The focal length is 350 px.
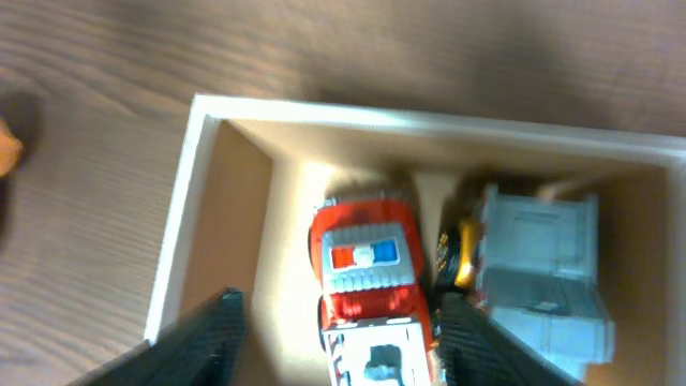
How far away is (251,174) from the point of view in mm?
201

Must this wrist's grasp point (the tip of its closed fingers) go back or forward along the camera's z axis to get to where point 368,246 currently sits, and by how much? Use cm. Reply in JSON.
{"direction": "forward", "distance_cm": 5.4}

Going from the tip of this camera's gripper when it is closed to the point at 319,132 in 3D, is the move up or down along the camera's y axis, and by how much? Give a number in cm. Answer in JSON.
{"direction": "up", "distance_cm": 6.1}

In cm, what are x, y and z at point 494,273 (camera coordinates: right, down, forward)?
(6.6, 3.5, 14.7)

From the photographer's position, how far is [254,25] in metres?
0.255

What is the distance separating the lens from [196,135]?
0.477 ft

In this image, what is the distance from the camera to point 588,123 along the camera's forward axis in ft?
0.728

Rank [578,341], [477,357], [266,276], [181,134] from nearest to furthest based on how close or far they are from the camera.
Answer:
[477,357], [578,341], [266,276], [181,134]

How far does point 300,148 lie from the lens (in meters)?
0.198

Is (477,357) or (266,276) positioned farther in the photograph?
(266,276)

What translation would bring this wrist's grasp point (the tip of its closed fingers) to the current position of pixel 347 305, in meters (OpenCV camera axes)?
(0.004, 0.014, 0.054)

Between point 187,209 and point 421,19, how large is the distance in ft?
0.664

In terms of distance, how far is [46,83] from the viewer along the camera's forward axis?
0.265 meters

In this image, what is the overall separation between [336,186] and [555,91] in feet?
0.516

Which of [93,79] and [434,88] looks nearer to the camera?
[434,88]

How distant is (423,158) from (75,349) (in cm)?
26.0

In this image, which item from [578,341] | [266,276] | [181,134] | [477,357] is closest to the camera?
[477,357]

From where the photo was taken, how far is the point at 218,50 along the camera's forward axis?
0.836 feet

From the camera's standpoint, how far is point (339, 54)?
9.66 inches

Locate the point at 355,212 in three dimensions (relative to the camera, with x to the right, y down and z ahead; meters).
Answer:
(0.008, 0.011, 0.172)

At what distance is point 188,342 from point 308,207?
16.3cm

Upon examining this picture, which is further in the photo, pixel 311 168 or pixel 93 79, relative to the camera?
pixel 93 79

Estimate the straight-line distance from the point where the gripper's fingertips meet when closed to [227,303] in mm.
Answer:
30

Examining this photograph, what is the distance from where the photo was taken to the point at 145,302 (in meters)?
0.233

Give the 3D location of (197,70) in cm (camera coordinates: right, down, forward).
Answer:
(-10.4, -8.9, 25.4)

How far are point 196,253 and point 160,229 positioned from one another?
4.28 inches

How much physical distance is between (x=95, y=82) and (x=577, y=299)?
332 mm
